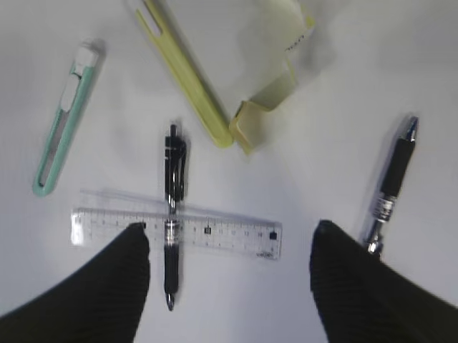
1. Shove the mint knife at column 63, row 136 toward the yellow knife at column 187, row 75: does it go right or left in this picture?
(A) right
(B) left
A
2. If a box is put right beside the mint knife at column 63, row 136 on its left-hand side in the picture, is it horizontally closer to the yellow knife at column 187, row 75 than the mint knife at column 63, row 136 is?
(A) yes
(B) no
B
